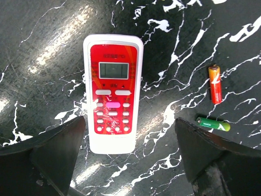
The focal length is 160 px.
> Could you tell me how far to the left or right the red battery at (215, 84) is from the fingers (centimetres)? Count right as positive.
9
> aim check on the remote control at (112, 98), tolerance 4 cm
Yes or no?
Yes
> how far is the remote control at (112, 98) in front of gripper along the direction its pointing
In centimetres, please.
2
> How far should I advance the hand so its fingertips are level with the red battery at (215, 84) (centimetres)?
4
